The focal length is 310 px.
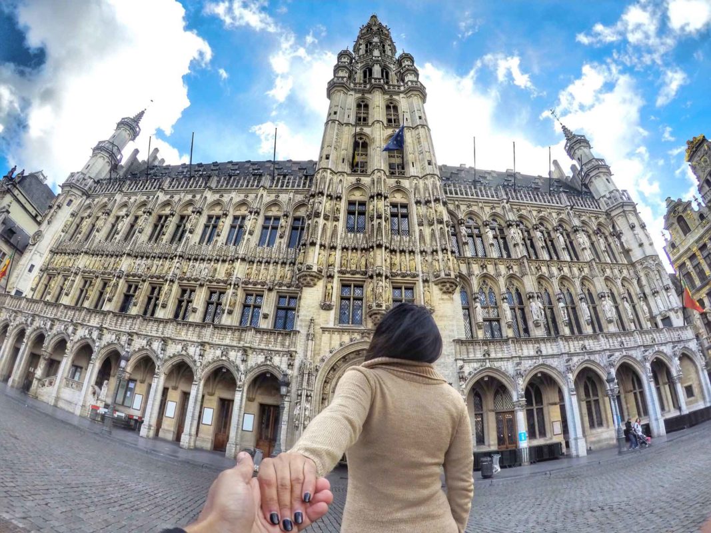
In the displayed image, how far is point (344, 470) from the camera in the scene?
12.4 m

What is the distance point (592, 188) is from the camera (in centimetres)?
2630

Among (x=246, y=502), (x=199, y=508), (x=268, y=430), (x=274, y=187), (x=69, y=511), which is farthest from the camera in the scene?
(x=274, y=187)

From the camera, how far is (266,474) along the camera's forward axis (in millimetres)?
1005

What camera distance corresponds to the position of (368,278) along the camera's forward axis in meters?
16.5

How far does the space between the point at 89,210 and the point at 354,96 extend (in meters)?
22.6

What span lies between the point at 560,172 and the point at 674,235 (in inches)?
464

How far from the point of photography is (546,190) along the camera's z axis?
2744cm

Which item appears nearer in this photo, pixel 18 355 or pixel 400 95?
pixel 18 355

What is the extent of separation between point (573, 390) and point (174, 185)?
28.8 m

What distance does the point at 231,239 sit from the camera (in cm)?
2038

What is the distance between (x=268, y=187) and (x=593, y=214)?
25194 mm

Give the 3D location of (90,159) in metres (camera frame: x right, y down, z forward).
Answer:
(-22.83, -9.23, 26.34)

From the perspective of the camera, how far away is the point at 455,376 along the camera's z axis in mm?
14656

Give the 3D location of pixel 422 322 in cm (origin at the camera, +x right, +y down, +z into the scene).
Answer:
(42, 35, 191)

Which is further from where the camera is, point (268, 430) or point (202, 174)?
point (202, 174)

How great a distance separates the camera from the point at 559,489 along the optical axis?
8727 mm

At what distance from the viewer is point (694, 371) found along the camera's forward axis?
754 inches

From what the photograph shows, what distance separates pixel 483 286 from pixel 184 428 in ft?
58.7

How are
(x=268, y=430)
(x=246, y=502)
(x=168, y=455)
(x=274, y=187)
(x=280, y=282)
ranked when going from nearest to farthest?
(x=246, y=502) < (x=168, y=455) < (x=268, y=430) < (x=280, y=282) < (x=274, y=187)

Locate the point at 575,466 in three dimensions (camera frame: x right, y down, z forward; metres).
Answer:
(8.76, 7.95, 12.16)

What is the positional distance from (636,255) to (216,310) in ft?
95.4

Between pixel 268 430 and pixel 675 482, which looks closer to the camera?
pixel 675 482
